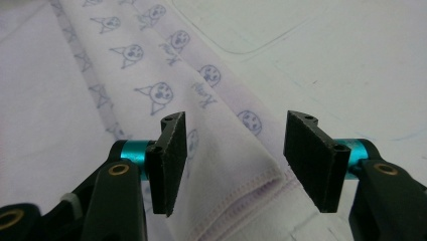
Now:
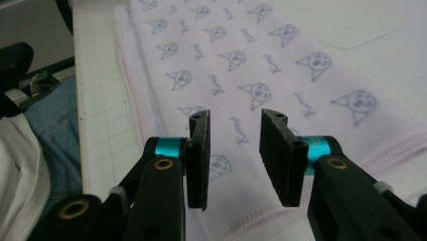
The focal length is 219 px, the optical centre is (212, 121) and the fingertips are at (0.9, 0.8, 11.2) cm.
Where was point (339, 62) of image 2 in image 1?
[229, 77]
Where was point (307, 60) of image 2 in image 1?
[198, 74]
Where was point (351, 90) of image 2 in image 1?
[239, 110]
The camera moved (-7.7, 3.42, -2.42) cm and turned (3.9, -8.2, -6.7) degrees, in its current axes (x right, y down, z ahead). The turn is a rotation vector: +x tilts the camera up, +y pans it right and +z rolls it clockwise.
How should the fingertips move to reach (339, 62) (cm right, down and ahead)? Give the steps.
In image 1: (229, 77)
Lens distortion: small
Without the rotation = (229, 77) rotated by (-3.9, 8.2, 6.7) degrees = (265, 96)
Parallax in x = 265 − 339 = -74 px
Pixels from centre = 265 − 212 = 53 px
Depth = (focal length × move right − pixels from centre × move ahead) ÷ parallax = (219 × (-7.7) − 53 × (-2.42)) ÷ (-74) = (-1686.3 − (-128.26)) ÷ (-74) = -1558.04 ÷ (-74) = 21.1 cm
Right of the camera ≈ 12.4 cm
Down from the camera ≈ -5.7 cm
Offset = (right, down, depth) − fingertips = (12.4, -5.7, 21.1) − (0.9, 0.8, 11.2) = (11.5, -6.5, 9.9) cm
Between the fingers? no
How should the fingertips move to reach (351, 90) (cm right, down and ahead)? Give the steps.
In image 1: (239, 110)
Lens distortion: small
Without the rotation = (239, 110) rotated by (-3.9, 8.2, 6.7) degrees = (272, 130)
Parallax in x = 272 − 351 = -79 px
Pixels from centre = 272 − 212 = 60 px
Depth = (focal length × move right − pixels from centre × move ahead) ÷ parallax = (219 × (-7.7) − 60 × (-2.42)) ÷ (-79) = (-1686.3 − (-145.2)) ÷ (-79) = -1541.1 ÷ (-79) = 19.5 cm
Right of the camera = (x − centre x) × depth ÷ focal length = (351 − 212) × 19.5 ÷ 219 = 12.4 cm
Down from the camera = (y − centre y) × depth ÷ focal length = (90 − 121) × 19.5 ÷ 219 = -2.8 cm
Offset = (right, down, depth) − fingertips = (12.4, -2.8, 19.5) − (0.9, 0.8, 11.2) = (11.5, -3.6, 8.3) cm
Between the fingers? no
